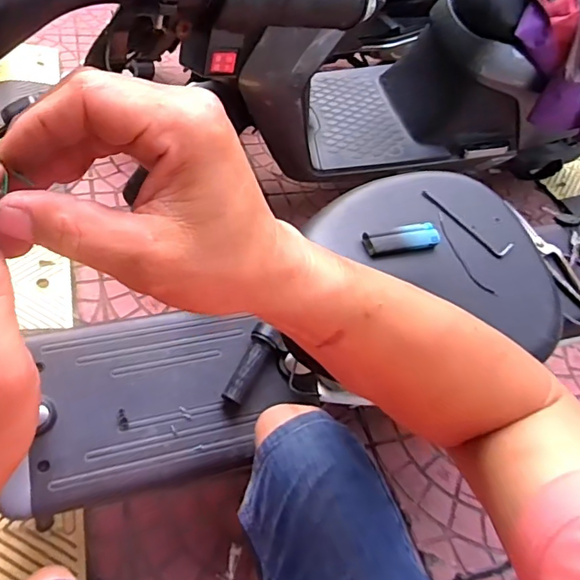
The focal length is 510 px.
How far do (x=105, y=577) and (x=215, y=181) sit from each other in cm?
88.2

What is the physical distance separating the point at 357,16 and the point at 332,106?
1106 millimetres

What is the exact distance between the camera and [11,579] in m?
0.813

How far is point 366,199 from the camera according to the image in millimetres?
532

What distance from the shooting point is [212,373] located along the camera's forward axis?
824mm

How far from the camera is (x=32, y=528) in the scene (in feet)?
2.793

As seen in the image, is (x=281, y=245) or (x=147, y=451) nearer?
(x=281, y=245)

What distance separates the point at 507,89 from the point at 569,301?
773mm

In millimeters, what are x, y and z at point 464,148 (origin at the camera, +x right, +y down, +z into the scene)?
(456, -382, 1382)

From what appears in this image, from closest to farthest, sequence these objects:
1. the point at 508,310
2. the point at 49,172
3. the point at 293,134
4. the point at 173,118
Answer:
1. the point at 173,118
2. the point at 49,172
3. the point at 508,310
4. the point at 293,134

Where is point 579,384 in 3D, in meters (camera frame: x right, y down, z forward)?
(0.681, 0.211, 1.366)

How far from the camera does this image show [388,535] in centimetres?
65.6

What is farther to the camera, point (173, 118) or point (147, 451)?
point (147, 451)

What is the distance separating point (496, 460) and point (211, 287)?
230 millimetres

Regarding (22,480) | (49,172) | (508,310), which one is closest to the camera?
(49,172)

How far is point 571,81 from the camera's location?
117.2 cm

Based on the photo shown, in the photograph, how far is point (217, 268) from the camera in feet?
0.684

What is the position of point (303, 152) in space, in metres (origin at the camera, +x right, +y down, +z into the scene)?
(0.028, -0.324, 1.162)

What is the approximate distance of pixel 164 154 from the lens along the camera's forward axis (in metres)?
0.188

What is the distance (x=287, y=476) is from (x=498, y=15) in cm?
104.1

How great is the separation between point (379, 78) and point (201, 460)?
3.753 feet

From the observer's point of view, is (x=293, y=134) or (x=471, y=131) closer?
(x=293, y=134)

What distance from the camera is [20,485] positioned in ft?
2.260
